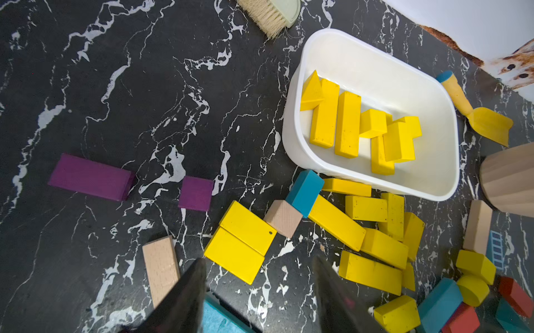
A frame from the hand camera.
The beech cube has a width of 4 centimetres.
Judging from the image, the flat yellow block is about 6 centimetres long.
When the white tub and the beech cube are compared by camera distance, the farther is the white tub.
